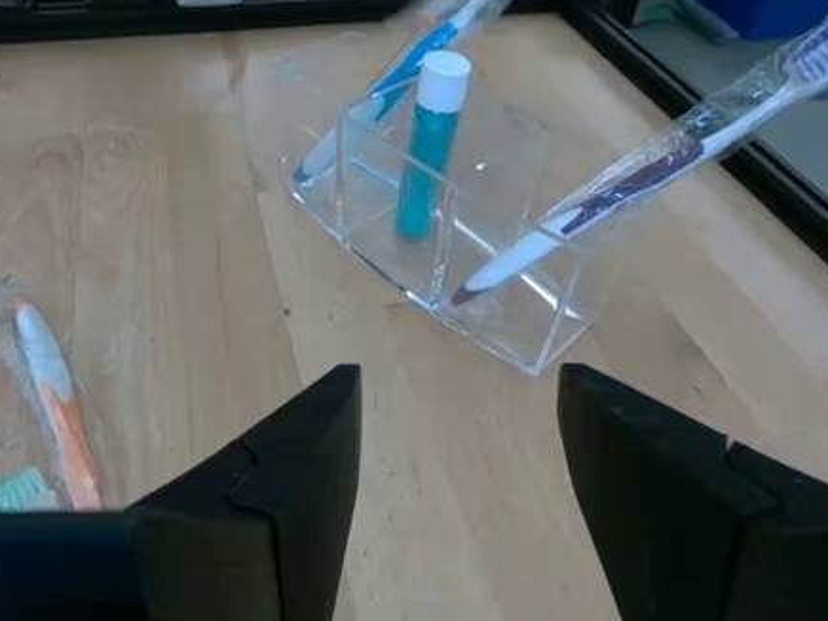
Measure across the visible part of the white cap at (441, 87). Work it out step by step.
Physical span ≈ 2.7 cm
Edges: (436, 112), (449, 52)
Span in the image = √((449 - 436)² + (112 - 52)²) = 61 px
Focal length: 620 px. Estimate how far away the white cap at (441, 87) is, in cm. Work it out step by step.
Depth = focal length · physical span / span in the image = 620 · 2.7 / 61 = 27.4 cm
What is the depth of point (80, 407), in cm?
24.7
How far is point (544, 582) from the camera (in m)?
0.214
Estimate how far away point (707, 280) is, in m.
0.327
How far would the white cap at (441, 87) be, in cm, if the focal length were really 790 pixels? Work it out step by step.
Depth = focal length · physical span / span in the image = 790 · 2.7 / 61 = 35.0 cm
